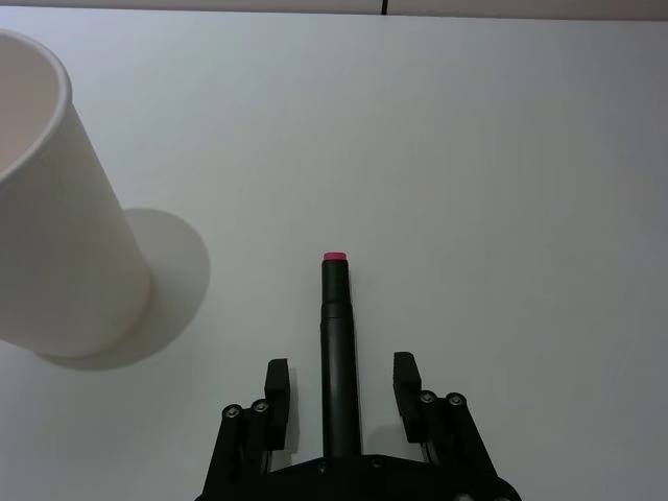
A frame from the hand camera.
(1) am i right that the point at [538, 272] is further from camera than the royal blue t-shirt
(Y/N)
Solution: not in frame
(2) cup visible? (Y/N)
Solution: Y
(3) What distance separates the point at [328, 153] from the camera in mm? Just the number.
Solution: 285
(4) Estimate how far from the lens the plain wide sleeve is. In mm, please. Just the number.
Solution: no plain wide sleeve in view
